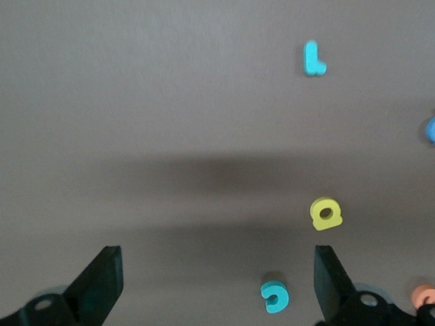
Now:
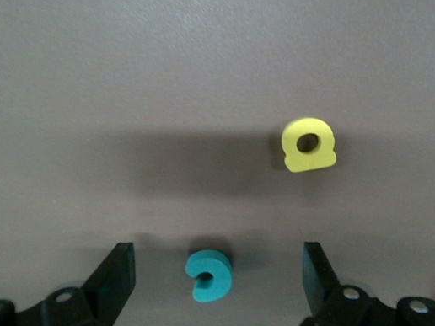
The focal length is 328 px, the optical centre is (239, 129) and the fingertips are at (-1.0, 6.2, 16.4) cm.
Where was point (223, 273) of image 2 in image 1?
[283, 294]
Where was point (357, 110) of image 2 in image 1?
[351, 190]
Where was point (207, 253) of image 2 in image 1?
[273, 282]
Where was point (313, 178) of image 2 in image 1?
[330, 232]
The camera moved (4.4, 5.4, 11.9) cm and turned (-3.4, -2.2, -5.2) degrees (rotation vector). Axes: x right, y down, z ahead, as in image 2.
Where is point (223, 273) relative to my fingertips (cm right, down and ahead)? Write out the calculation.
Same point in image 1: (283, 294)
Lens distortion: small
With the camera's turn undone = (283, 294) rotated by (3.4, 2.2, 5.2) degrees = (281, 275)
Disparity in x = 281 - 223 = 58 px
Pixels from centre = 281 - 239 = 42 px
Depth = (focal length * move right - pixels from centre * move ahead) / disparity = (328 * 4.4 - 42 * 11.9) / 58 = (1443.2 - 499.8) / 58 = 943.4 / 58 = 16.3 cm
Right of the camera = (x - centre x) * depth / focal length = (223 - 239) * 16.3 / 328 = -0.8 cm
Down from the camera = (y - centre y) * depth / focal length = (273 - 129) * 16.3 / 328 = 7.2 cm
Offset = (right, down, depth) - fingertips = (-0.8, 7.2, 16.3) - (-1.0, 6.2, 16.4) = (0.2, 1.0, -0.1) cm
Is that point where the fingertips would close? yes
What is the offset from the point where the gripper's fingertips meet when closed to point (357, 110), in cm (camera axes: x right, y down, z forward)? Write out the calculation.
Same point in image 1: (351, 190)
Lens distortion: small
With the camera's turn undone = (351, 190) rotated by (3.4, 2.2, 5.2) degrees = (359, 181)
Disparity in y = 181 - 110 = 71 px
Pixels from centre = 181 - 129 = 52 px
Depth = (focal length * move down - pixels from centre * move ahead) / disparity = (328 * 5.4 - 52 * 11.9) / 71 = (1771.2 - 618.8) / 71 = 1152.4 / 71 = 16.2 cm
Right of the camera = (x - centre x) * depth / focal length = (357 - 239) * 16.2 / 328 = 5.8 cm
Down from the camera = (y - centre y) * depth / focal length = (110 - 129) * 16.2 / 328 = -0.9 cm
Offset = (right, down, depth) - fingertips = (5.8, -0.9, 16.2) - (-1.0, 6.2, 16.4) = (6.8, -7.1, -0.2) cm
Is that point where the fingertips would close? no
